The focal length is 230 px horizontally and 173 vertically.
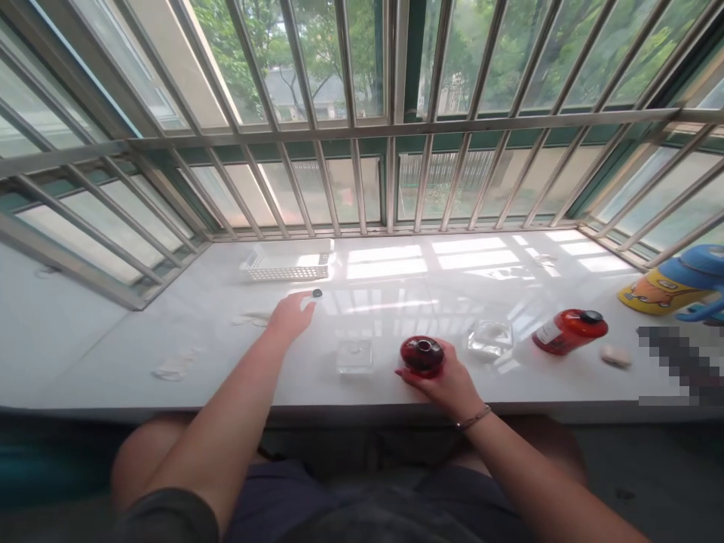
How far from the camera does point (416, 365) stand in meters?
0.389

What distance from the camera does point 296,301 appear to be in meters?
0.521

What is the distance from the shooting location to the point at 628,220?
2.266 feet

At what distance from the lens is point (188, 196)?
805 mm

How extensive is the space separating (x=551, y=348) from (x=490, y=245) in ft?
1.498

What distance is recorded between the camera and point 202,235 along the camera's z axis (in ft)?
3.016

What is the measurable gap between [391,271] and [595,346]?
50.1cm

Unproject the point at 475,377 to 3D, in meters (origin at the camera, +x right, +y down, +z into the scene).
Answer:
(0.246, 0.300, 0.498)

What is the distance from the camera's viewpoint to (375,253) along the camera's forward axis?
78.5 centimetres

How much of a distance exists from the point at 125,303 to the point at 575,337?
1067 millimetres

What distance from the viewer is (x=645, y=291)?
51.2 cm

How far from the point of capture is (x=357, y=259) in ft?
2.525

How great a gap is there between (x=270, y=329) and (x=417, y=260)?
0.493m

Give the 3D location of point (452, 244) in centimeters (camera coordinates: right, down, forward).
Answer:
(31.3, -12.4, 78.9)

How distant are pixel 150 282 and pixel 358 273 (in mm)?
633

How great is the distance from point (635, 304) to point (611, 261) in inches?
9.56

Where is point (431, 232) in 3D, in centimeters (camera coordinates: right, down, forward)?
(26.1, -19.1, 85.1)

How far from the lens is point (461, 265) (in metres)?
0.704
